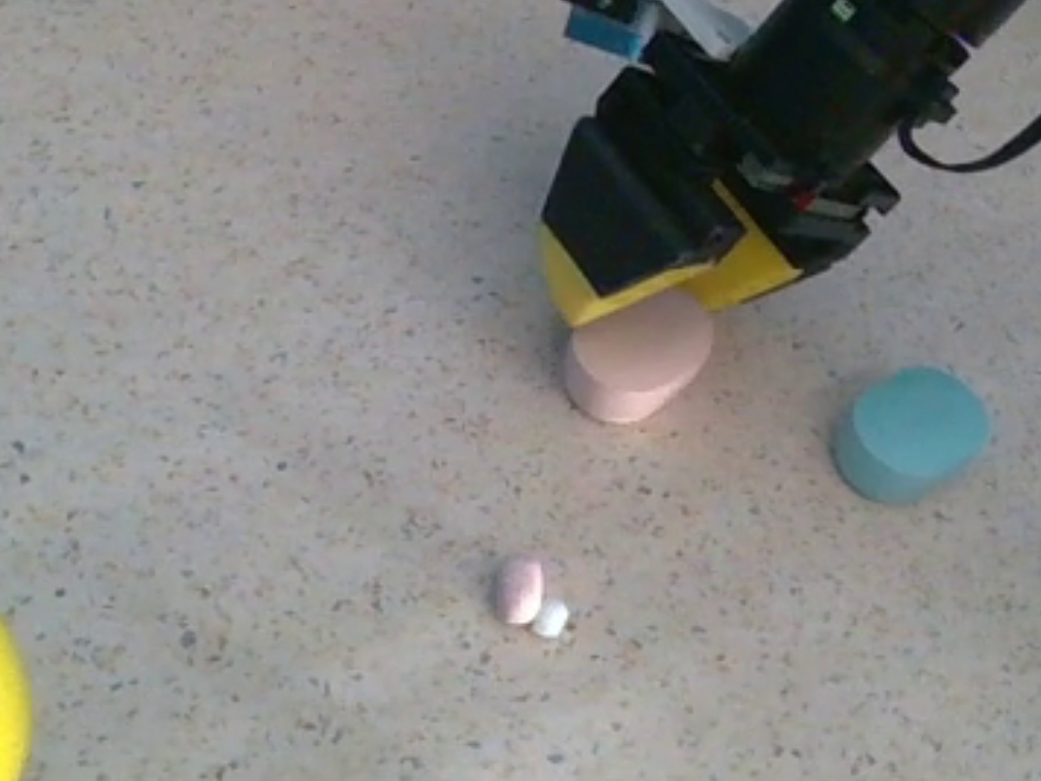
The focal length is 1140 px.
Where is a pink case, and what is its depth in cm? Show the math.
Position in the image: (638, 364)
Endpoints: (569, 391), (714, 329)
Span in pixels = sqrt((714 - 569)^2 + (391 - 329)^2) = 158 px
Physical span: about 5.9 cm
Distance = focal length * physical span / span in pixels = 1140 * 5.9 / 158 = 42.6 cm
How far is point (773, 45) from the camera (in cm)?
35.7
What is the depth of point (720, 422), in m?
0.421
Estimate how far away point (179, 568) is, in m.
0.337
